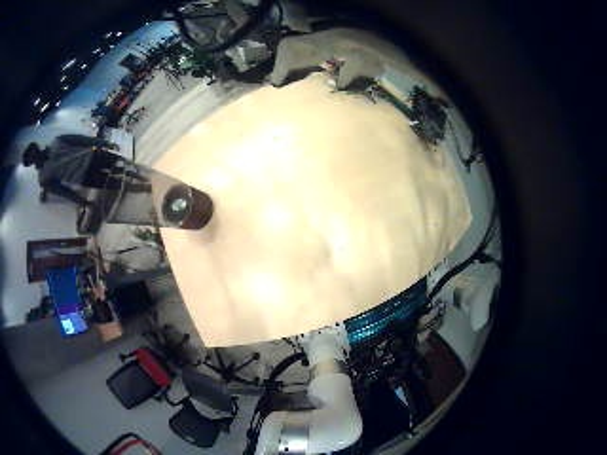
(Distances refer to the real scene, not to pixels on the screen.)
Prompt: What's the length of the vector from the spot at (247, 330) to the spot at (232, 364)?
Response: About 140.8 cm

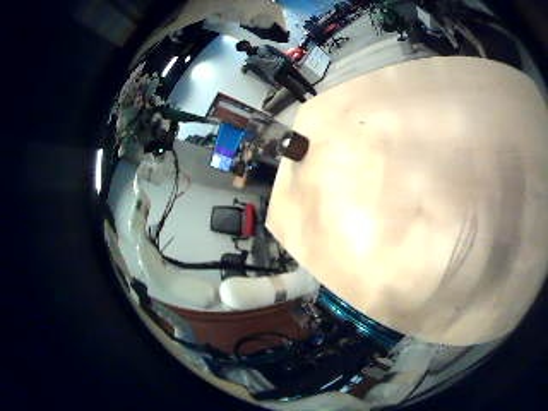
Prompt: What's the length of the vector from the spot at (298, 84) to the spot at (242, 110)?
Response: About 198.6 cm

